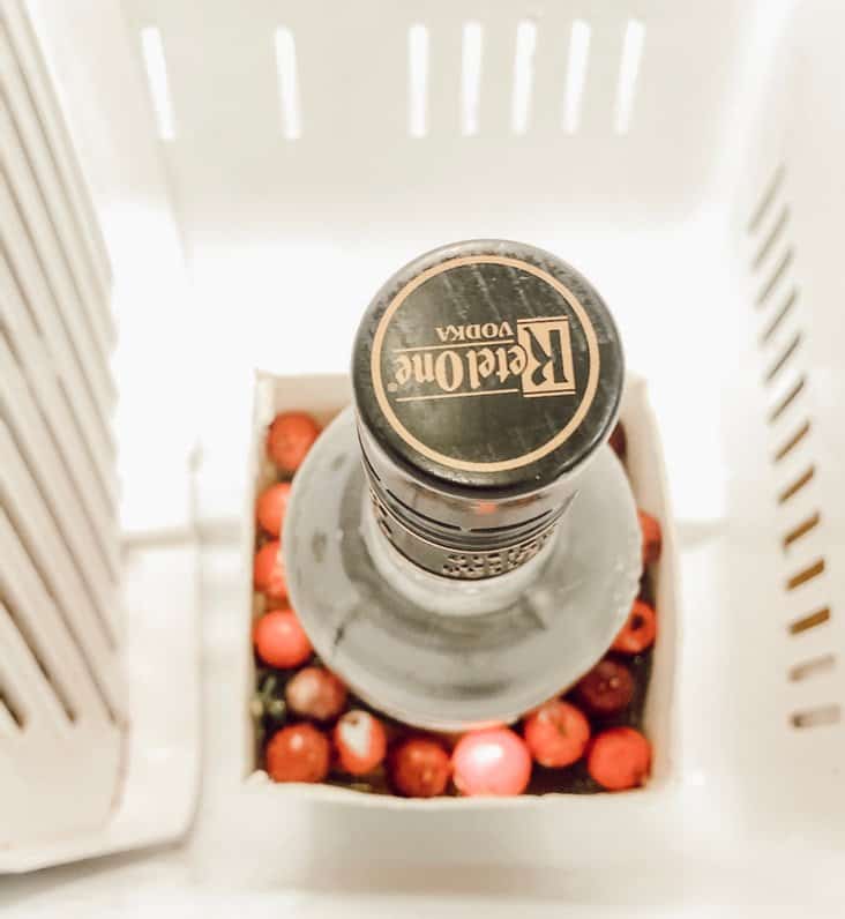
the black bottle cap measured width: 39 mm
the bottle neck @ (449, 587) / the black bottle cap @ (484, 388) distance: 58 mm
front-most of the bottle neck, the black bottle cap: the black bottle cap
